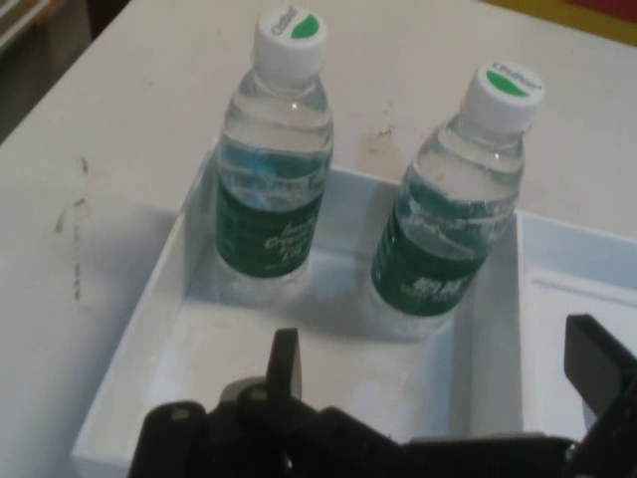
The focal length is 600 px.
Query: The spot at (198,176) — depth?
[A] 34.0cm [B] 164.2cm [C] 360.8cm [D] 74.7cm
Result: A
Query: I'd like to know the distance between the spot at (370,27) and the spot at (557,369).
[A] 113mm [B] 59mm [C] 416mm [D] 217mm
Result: C
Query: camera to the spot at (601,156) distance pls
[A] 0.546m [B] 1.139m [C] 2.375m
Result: A
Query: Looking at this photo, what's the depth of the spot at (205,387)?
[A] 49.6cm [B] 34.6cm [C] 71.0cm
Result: B
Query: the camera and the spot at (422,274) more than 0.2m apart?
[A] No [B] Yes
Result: B
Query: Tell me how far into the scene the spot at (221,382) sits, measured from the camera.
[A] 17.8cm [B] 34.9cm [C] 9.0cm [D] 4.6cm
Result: B
